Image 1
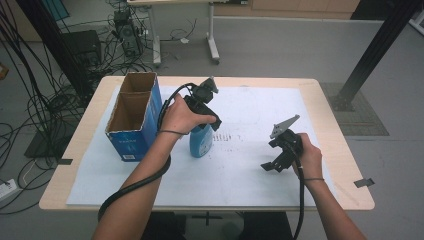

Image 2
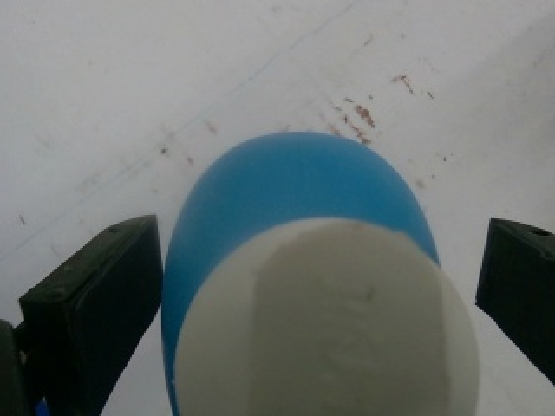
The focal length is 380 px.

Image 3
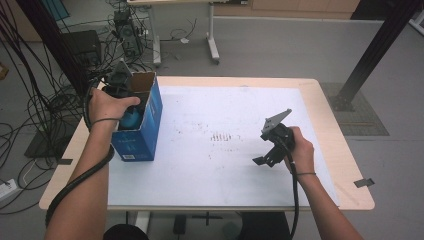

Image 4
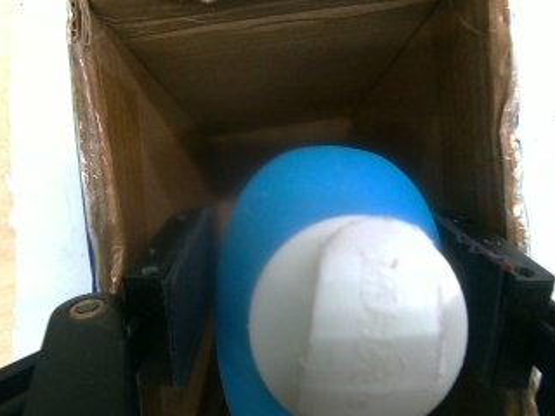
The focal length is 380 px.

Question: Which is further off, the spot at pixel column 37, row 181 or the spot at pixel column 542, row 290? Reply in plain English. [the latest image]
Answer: It would be the spot at pixel column 37, row 181.

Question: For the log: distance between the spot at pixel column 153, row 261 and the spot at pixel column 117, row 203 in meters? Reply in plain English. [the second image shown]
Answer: Roughly 0.148 m in a straight line.

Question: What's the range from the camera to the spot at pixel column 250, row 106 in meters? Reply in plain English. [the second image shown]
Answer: I'd estimate 0.233 m.

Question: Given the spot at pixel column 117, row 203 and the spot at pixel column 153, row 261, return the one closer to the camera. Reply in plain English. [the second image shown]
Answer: Going with the spot at pixel column 153, row 261.

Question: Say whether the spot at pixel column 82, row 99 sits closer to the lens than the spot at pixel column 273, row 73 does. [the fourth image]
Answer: yes

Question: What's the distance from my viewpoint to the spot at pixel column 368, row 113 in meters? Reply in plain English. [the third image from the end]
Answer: It's roughly 0.234 m from the lens.

